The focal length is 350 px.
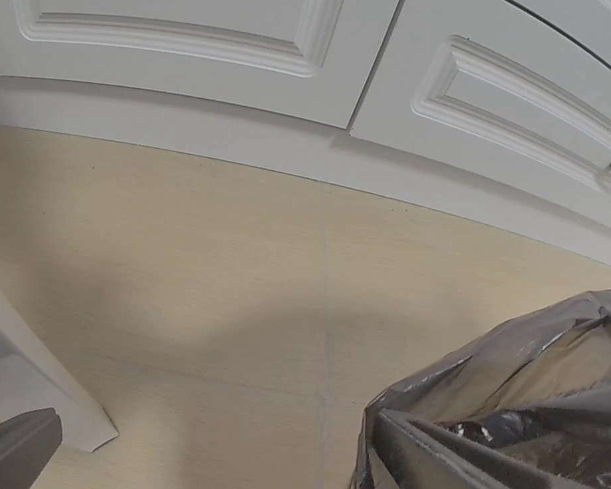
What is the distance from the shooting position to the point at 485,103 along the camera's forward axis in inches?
13.26

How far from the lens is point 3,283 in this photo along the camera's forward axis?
229 millimetres

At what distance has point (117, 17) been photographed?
249 mm

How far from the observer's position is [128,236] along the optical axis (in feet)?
0.996

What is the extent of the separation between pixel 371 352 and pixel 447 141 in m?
0.236

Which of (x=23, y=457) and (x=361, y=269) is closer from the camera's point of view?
(x=23, y=457)

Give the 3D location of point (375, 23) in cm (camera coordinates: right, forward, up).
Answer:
(6.9, 27.6, 18.9)

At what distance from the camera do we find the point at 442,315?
1.221ft

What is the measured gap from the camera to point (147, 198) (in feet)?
1.107

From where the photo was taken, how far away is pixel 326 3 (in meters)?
0.262

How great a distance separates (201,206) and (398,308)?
0.757 ft

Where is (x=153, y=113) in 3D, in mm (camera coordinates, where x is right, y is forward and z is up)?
(-162, 341, 148)

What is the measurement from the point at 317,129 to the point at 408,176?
13.0 cm

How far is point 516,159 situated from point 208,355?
40.0cm

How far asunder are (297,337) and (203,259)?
4.45 inches

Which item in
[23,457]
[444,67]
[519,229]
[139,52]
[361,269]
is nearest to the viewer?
[23,457]

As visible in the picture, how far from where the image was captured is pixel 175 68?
29.8 cm

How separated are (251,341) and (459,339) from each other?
22.6 cm

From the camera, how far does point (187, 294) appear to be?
0.289m

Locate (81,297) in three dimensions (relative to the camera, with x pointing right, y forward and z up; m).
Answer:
(-0.190, 0.252, -0.046)

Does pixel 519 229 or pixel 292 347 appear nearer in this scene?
pixel 292 347

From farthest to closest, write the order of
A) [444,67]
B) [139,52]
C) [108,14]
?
[444,67] > [139,52] > [108,14]

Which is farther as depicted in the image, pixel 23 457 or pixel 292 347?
pixel 292 347
